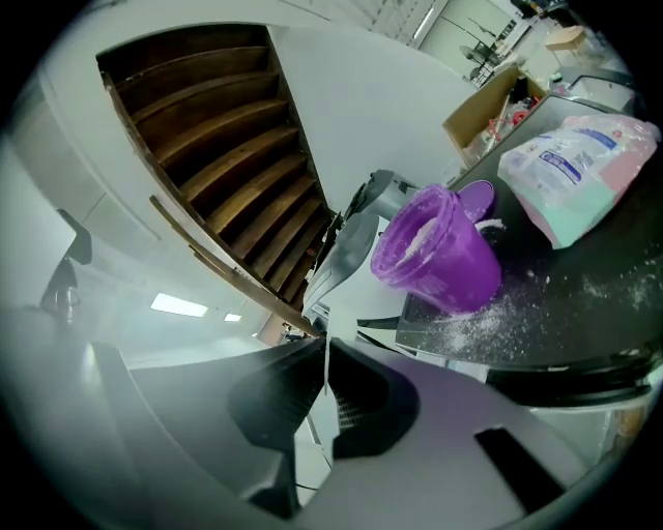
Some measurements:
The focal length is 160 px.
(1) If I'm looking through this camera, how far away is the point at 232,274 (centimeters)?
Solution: 147.2
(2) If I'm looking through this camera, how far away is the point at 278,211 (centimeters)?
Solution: 134.9
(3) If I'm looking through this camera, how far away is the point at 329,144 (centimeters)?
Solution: 129.1
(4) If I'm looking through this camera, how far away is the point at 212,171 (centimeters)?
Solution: 77.7
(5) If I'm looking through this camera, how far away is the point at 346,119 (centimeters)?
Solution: 106.1
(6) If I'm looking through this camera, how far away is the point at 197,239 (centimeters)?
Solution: 106.2
